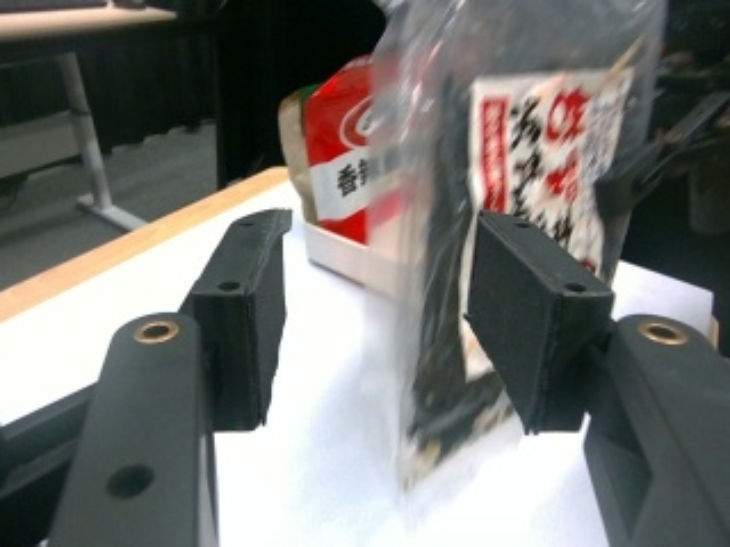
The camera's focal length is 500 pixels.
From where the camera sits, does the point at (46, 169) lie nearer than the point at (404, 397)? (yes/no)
No.

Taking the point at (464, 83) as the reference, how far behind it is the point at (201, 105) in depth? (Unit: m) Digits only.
2.416

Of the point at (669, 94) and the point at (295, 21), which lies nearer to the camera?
point at (669, 94)

